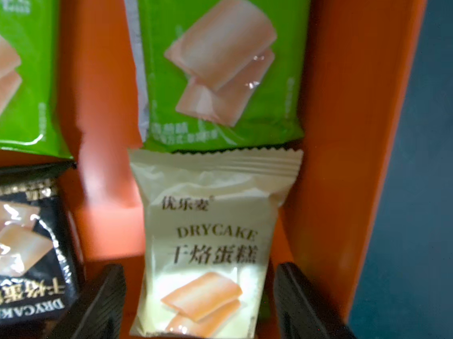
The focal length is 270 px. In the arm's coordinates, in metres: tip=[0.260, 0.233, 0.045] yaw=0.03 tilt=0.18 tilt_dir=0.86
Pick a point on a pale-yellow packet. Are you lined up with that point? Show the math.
Pale-yellow packet: at (206, 247)
Where the gripper would land: (202, 279)
Gap right in the image ≈ 0.001 m
Gap up in the image ≈ 0.013 m
Image right, in the arm's axes = (cos(yaw), sin(yaw)) = (cos(0.03), sin(0.03)) = (1.000, 0.030)
Image up, in the arm's axes = (-sin(yaw), cos(yaw)) = (-0.030, 1.000)
Move = gap right · image right + gap up · image up = 0.001 · (1.000, 0.030) + 0.013 · (-0.030, 1.000) = (0.001, 0.013) m
New position = tip + move = (0.260, 0.233) + (0.001, 0.013) = (0.261, 0.246) m
Distance to move = √(0.001² + 0.013²) = 0.013 m
Lined up (within 0.02 m)? 0.013 < 0.02, so yes
